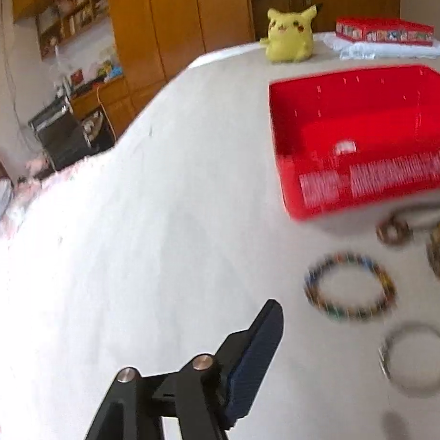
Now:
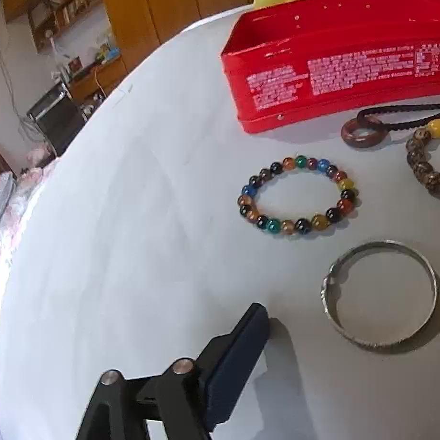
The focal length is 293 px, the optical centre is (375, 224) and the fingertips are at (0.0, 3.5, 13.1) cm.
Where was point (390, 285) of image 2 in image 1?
[422, 355]
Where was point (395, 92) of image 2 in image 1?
[415, 189]
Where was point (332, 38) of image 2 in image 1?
[371, 152]
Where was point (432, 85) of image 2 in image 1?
out of view
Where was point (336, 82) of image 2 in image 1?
[370, 186]
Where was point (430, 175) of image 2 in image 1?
out of view
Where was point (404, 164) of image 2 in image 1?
[426, 263]
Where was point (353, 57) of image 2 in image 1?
[385, 164]
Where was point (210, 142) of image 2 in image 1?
[260, 226]
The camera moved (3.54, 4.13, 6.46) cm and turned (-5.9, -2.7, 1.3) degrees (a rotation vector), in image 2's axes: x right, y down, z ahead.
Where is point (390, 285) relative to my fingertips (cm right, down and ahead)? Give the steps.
In image 1: (422, 355)
Lens distortion: too large to triangulate
Depth by eye: about 12.3 cm
Right of the camera = (x - centre x) * depth / focal length = (390 - 375) * 12.3 / 293 = 0.6 cm
Down from the camera = (y - centre y) * depth / focal length = (285 - 224) * 12.3 / 293 = 2.6 cm
From the fingertips = (right, down, depth) - fingertips = (0.6, 2.6, 12.3) - (0.0, 3.5, 13.1) = (0.6, -0.9, -0.8) cm
Would closing now pinch that exact spot? maybe
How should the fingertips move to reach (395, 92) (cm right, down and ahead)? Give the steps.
In image 1: (415, 189)
Lens distortion: too large to triangulate
Depth by eye: about 21.6 cm
Right of the camera: about 1.6 cm
Down from the camera: about -10.4 cm
From the fingertips = (right, down, depth) - fingertips = (1.6, -10.4, 21.6) - (0.0, 3.5, 13.1) = (1.6, -13.9, 8.5) cm
Would closing now pinch that exact spot? no
